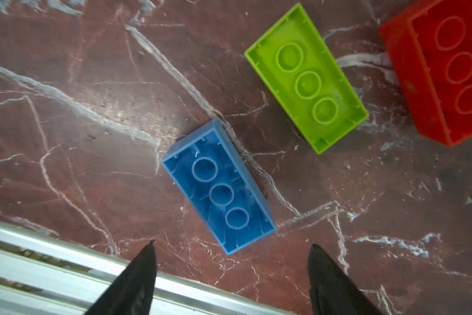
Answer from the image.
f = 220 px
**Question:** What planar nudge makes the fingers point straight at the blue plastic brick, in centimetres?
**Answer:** left: 1.6 cm, up: 2.4 cm

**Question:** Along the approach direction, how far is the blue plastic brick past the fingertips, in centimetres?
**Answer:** approx. 3.2 cm

